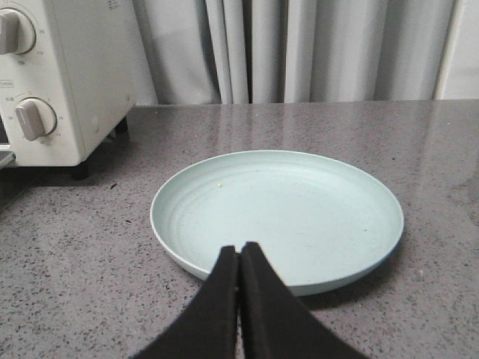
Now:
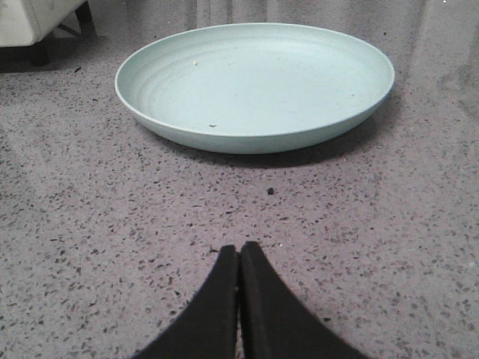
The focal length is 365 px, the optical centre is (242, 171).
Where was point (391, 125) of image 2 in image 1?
[403, 266]
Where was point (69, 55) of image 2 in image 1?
[107, 169]
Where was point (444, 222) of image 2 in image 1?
out of view
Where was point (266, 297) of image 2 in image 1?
on the gripper
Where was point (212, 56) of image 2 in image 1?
[235, 178]
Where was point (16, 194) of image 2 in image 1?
[54, 327]
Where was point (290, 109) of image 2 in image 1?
[306, 242]
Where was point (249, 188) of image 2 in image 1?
hidden
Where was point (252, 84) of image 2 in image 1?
[272, 212]
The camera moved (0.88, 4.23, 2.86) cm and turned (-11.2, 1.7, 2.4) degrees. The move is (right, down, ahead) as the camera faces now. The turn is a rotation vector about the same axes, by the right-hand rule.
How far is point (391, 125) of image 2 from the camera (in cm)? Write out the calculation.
In image 1: (403, 266)
Lens distortion: small
Corrected for the turn = (403, 266) rotated by (11.2, -1.7, -2.4) degrees = (388, 186)
Disparity in y = 186 - 125 = 61 px
Pixels from centre = 186 - 171 = 15 px
Depth = (focal length * move down - pixels from centre * move ahead) / disparity = (365 * 4.23 - 15 * 2.86) / 61 = (1543.95 - 42.9) / 61 = 1501.05 / 61 = 24.6 cm
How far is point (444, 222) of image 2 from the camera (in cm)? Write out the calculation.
In image 1: out of view, so can't triangulate
Depth by eye ≈ 18.1 cm
